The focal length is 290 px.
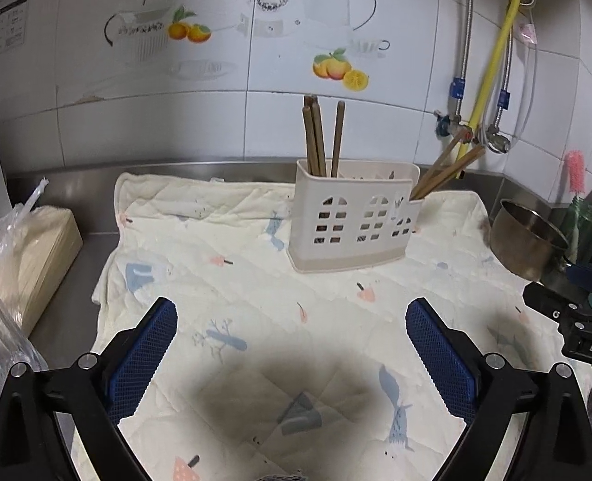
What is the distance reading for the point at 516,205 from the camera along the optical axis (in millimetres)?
499

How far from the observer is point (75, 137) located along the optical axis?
13.69 inches

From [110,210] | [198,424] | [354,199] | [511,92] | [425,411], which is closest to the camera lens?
[198,424]

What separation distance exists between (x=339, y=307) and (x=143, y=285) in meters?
0.251

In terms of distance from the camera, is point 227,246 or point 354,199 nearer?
point 354,199

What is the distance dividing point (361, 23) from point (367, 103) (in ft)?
0.467

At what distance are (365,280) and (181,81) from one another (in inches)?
15.71

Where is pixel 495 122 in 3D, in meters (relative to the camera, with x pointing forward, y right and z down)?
(0.469, 0.436, -0.246)

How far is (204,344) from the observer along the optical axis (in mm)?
280

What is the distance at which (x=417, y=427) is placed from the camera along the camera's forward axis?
215mm

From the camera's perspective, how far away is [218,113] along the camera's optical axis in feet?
1.305

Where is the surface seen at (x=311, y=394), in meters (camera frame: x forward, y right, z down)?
(0.248, 0.015, 0.149)

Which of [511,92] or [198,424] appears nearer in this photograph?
[198,424]

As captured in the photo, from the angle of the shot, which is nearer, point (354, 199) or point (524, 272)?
point (354, 199)

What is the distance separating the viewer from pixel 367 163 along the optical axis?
15.55 inches

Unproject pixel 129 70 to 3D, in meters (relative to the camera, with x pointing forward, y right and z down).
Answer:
(0.318, -0.252, -0.252)

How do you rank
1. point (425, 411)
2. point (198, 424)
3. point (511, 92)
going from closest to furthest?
point (198, 424) < point (425, 411) < point (511, 92)

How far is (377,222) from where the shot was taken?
1.251 feet

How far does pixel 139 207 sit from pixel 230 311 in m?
0.229

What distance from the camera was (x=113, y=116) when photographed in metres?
0.352

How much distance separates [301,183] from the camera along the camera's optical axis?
341 mm

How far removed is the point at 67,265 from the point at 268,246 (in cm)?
32.7

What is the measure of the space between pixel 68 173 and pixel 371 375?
1.717ft
